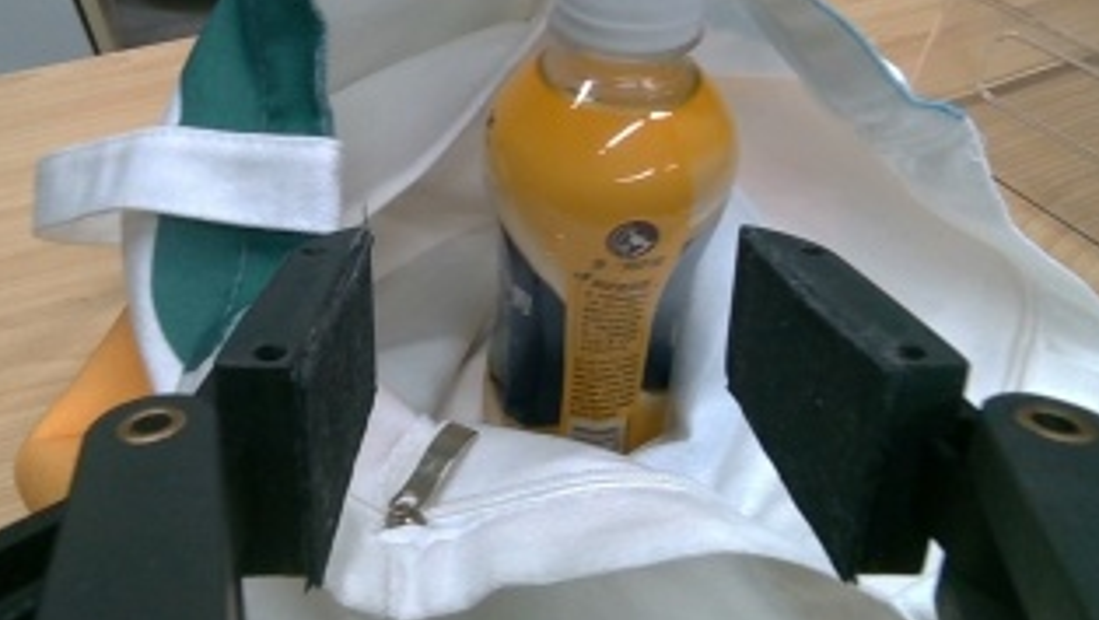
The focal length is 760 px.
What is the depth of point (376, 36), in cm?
22.9
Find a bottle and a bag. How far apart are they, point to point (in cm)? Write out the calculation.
Bottle: at (614, 145), depth ≈ 15.8 cm
Bag: at (593, 551), depth ≈ 15.4 cm
Difference across the image ≈ 8.3 cm
Depth difference = 15.8 − 15.4 = 0.4 cm
Straight-line distance = √(difference across the image² + depth difference²) = √(8.3² + 0.4²) = 8.3 cm
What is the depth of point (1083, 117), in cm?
31.9
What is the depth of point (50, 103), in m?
0.42
